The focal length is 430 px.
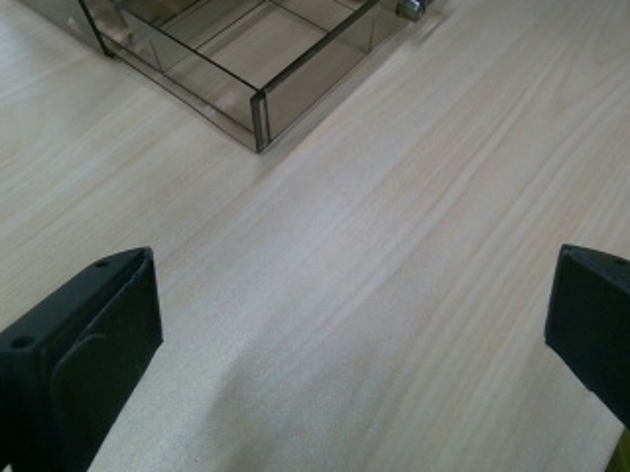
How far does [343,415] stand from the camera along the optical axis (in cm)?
13.2

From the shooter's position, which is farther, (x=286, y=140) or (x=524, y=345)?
(x=286, y=140)

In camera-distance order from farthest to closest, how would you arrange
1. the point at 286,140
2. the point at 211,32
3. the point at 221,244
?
the point at 211,32 > the point at 286,140 > the point at 221,244

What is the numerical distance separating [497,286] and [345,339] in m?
0.058

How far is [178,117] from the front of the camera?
0.615 ft

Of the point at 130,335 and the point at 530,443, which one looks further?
the point at 530,443

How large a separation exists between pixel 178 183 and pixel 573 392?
0.519 ft

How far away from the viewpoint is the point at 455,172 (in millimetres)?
175

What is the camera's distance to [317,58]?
16.8 centimetres

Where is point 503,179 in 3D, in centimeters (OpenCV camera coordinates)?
(7.6, -2.3, 17.3)

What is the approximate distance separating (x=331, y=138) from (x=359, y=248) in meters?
0.053

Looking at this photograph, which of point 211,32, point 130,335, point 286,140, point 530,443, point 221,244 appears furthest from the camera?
point 211,32

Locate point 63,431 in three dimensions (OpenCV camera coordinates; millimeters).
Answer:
(-36, 28, 60)

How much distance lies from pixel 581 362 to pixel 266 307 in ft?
0.307

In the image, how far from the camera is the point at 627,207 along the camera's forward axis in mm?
167

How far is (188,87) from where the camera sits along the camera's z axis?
0.618 feet

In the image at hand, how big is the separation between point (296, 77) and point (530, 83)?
0.372 feet

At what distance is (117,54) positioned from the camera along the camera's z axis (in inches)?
8.03

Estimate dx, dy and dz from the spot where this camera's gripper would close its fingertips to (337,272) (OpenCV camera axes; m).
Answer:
(0.000, 0.006, 0.040)

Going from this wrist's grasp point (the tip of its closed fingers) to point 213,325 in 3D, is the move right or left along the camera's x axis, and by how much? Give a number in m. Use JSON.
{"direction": "left", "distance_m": 0.043}

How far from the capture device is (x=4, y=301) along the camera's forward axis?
0.482ft

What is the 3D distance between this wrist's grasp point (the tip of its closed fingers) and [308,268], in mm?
42

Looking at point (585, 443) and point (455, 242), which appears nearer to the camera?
point (585, 443)

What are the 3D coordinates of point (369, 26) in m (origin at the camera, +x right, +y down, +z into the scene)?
(0.024, -0.093, 0.190)

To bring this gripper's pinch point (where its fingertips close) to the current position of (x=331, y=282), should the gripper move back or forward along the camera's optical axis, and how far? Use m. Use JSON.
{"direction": "forward", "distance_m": 0.038}

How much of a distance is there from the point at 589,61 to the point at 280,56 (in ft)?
0.488

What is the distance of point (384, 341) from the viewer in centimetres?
14.2
